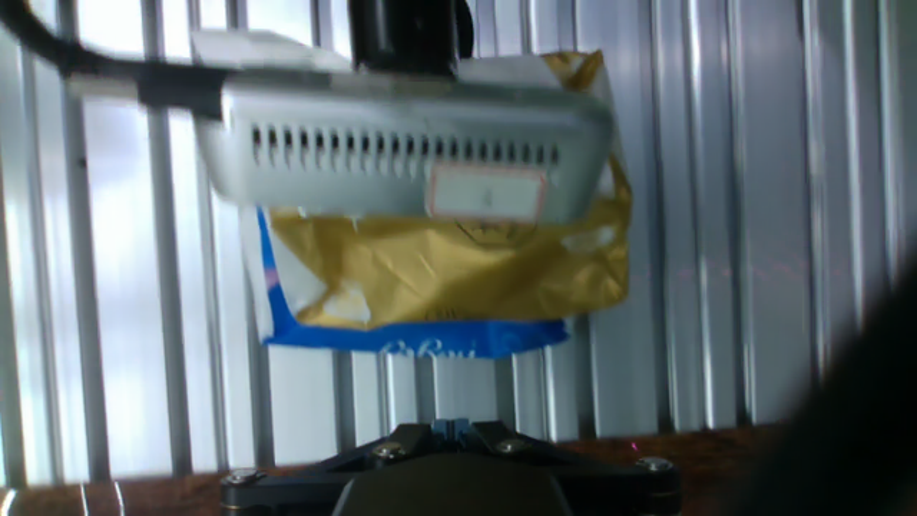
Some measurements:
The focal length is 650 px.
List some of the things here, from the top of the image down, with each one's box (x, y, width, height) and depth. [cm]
- gold foil bag: [271, 52, 361, 276]; 24.6 cm
- white vented device: [196, 70, 417, 154]; 13.0 cm
- blue plastic bag: [258, 209, 311, 149]; 28.7 cm

